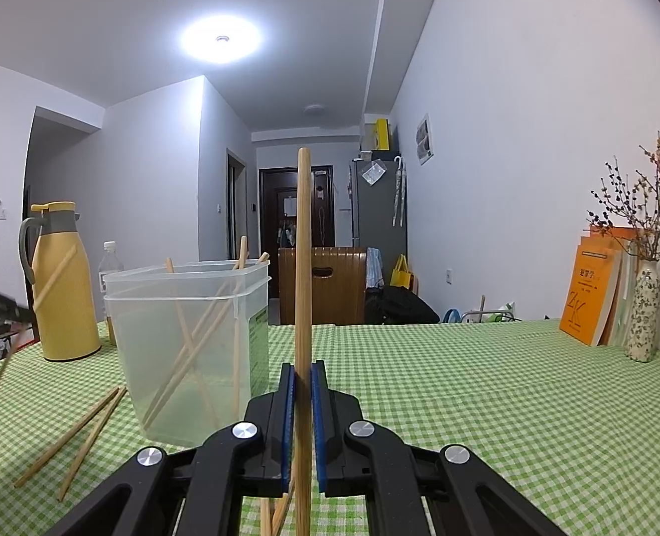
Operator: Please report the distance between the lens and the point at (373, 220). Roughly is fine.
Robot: 121 inches
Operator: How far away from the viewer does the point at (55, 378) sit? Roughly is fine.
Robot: 13 inches
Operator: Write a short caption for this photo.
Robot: A robot gripper holds a wooden stick upright at a table with a green checked cloth.
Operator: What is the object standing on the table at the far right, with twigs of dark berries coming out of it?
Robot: It is a patterned vase.
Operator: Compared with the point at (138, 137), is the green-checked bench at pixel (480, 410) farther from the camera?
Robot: No
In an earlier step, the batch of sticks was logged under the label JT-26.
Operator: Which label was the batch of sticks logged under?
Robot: The batch of sticks was logged under the label JT-26.
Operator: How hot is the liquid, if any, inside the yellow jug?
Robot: Can't tell from the photo.
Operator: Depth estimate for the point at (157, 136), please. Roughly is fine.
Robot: 100 inches
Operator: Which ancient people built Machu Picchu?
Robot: The Inca
